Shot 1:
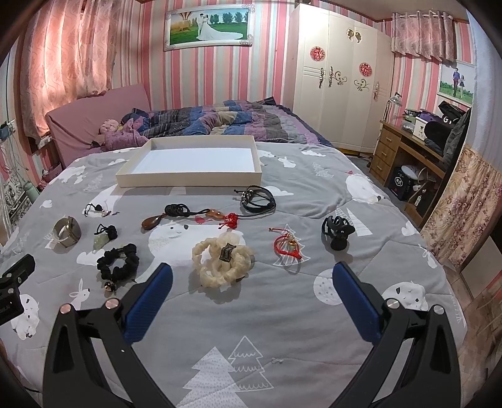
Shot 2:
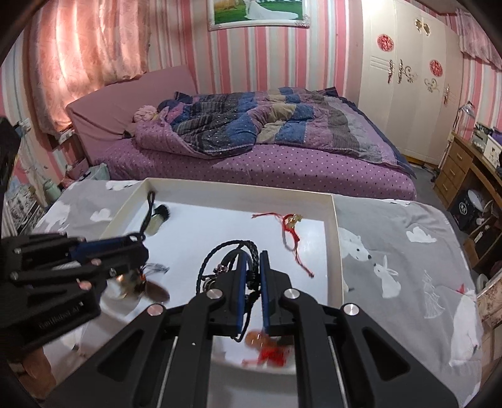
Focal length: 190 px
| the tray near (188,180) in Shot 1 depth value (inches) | 14.7 |
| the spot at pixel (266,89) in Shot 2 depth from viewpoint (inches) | 91.5 |
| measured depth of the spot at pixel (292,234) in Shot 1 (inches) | 11.7 |
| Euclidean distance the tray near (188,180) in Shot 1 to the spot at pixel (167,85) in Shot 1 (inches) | 117.3 |
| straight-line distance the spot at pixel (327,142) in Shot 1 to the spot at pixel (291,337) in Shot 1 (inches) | 55.6 |
